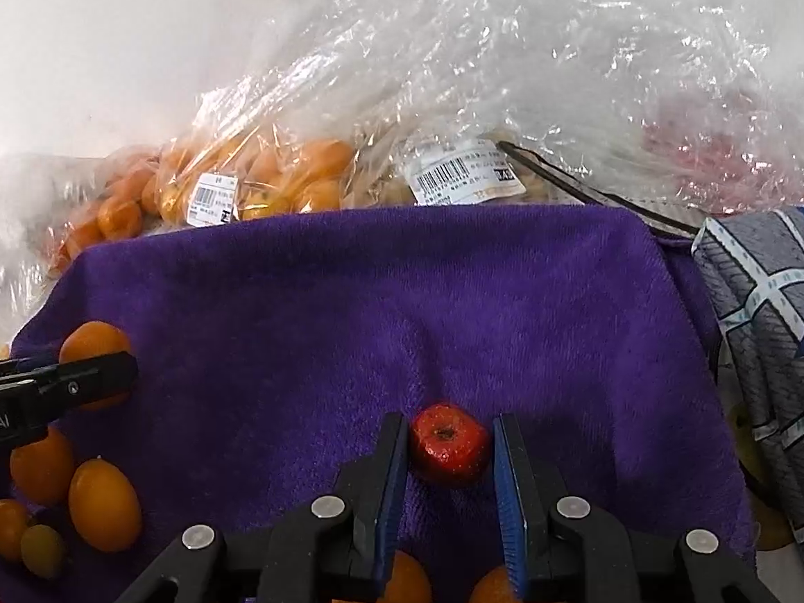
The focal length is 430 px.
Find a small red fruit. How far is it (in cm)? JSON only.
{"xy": [451, 445], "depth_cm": 10.7}
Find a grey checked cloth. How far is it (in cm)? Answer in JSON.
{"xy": [798, 398], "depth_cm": 9.7}
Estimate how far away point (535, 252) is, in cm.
17.1
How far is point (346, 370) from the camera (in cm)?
16.5
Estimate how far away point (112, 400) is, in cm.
14.9
